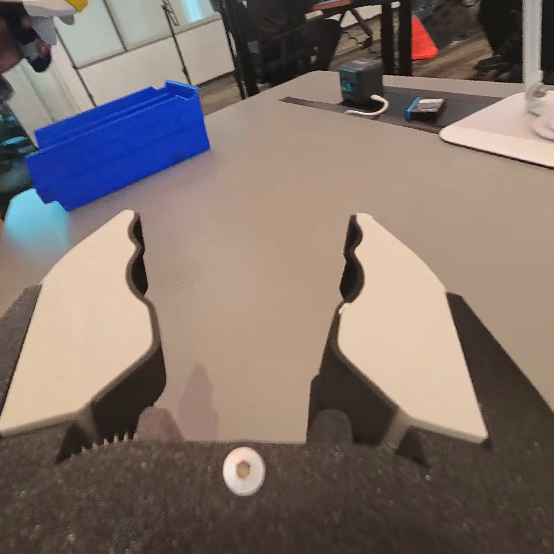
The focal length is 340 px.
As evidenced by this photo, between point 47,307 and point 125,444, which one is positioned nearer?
point 125,444

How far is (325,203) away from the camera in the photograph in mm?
369

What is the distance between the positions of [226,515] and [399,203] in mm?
335

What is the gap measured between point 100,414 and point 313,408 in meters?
0.167

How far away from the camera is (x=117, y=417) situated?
0.222 ft

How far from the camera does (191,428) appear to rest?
220mm

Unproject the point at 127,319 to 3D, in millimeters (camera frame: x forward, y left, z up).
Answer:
(77, 35, -9)

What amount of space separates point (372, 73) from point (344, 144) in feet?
0.543

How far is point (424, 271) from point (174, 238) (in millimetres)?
331

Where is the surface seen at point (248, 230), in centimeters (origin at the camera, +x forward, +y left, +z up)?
(36.2, 3.2, 5.3)

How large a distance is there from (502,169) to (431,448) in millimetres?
370

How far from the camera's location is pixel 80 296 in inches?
3.18

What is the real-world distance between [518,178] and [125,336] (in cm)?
37.9

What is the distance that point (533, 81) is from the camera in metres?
0.393

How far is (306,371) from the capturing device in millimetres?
232

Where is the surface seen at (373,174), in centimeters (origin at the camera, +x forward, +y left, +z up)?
(39.0, -10.9, 12.1)

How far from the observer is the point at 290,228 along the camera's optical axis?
350 mm

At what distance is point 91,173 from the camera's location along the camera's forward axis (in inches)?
19.15

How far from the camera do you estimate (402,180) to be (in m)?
0.368

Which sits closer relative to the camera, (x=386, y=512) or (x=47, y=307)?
(x=386, y=512)
